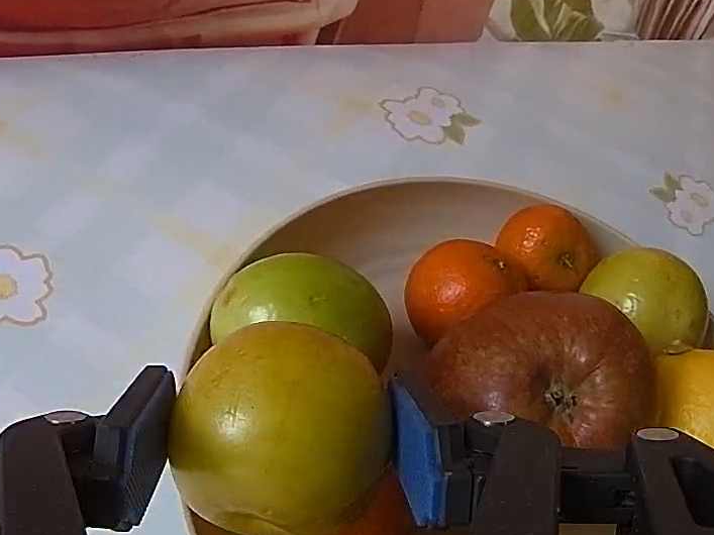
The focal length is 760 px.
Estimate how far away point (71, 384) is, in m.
0.212
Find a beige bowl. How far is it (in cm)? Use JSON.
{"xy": [383, 226], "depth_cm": 25.0}
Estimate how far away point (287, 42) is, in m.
0.454
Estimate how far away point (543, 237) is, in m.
0.240
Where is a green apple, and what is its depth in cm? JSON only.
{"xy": [327, 295], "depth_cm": 19.0}
